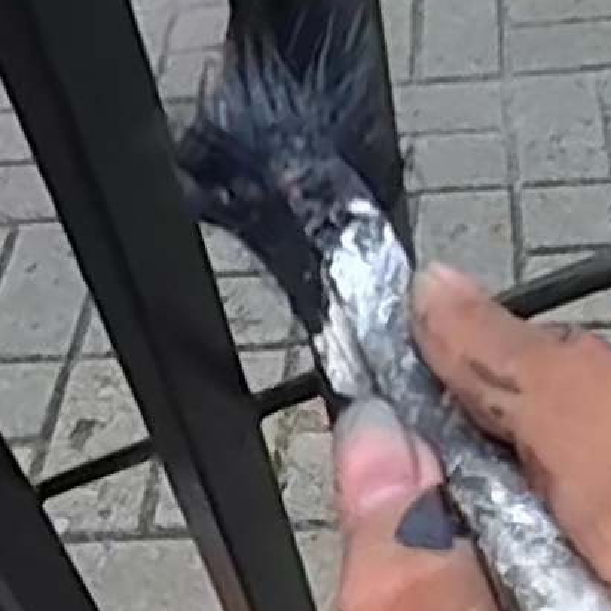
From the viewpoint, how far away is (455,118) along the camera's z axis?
1339mm

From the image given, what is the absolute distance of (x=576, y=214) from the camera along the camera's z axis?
1.161 meters

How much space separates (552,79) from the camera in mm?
1349

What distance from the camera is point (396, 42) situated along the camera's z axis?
56.39 inches

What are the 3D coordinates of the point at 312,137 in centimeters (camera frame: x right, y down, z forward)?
(0.2, -3.1, 21.9)

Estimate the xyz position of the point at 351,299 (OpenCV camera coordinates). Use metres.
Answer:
(0.007, -0.001, 0.189)

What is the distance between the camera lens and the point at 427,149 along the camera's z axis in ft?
4.337

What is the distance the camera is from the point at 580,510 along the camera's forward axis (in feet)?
0.462

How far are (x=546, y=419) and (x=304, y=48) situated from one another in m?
0.104

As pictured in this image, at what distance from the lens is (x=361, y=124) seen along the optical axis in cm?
22.7

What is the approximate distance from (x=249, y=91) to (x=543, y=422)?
104mm

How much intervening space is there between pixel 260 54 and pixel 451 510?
0.336 feet

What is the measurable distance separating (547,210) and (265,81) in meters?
0.984

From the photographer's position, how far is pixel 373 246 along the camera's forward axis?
19.2 cm

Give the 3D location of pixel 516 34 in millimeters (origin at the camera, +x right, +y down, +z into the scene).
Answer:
(254, -324, 1420)

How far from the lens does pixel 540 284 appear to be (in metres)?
0.298

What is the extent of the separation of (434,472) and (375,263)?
1.64 inches
